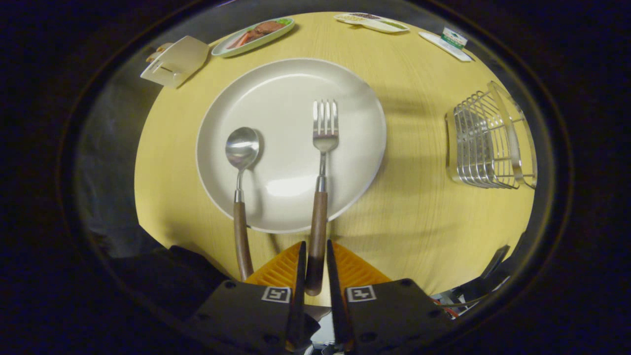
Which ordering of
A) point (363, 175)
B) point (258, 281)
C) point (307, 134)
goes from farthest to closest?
point (307, 134)
point (363, 175)
point (258, 281)

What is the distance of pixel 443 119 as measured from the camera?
144 mm

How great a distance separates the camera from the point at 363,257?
0.150 metres

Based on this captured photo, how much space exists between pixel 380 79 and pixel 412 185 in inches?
6.30

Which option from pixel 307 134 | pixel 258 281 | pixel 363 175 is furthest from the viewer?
pixel 307 134

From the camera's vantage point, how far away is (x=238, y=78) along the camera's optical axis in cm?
15.3

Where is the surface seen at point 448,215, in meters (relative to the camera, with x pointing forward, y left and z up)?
(0.143, -0.155, -0.043)

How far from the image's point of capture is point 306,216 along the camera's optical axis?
145mm

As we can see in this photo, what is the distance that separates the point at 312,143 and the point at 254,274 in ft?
0.471

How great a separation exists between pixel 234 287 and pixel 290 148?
149mm

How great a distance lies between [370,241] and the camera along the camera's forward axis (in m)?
0.151

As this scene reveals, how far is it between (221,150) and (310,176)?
0.120m

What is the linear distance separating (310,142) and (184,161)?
20.7 centimetres

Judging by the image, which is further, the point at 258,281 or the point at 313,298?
the point at 313,298

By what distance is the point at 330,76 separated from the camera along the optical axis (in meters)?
0.151

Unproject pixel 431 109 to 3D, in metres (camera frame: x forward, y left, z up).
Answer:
(0.147, -0.144, 0.110)

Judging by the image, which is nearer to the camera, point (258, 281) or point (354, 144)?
point (258, 281)

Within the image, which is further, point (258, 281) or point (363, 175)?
point (363, 175)

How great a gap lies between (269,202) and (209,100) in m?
0.235

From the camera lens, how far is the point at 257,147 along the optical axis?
0.525 ft

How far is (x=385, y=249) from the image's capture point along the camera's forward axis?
14.9 cm

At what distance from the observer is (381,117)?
127mm

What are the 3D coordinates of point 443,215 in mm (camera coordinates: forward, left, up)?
(144, -146, -42)
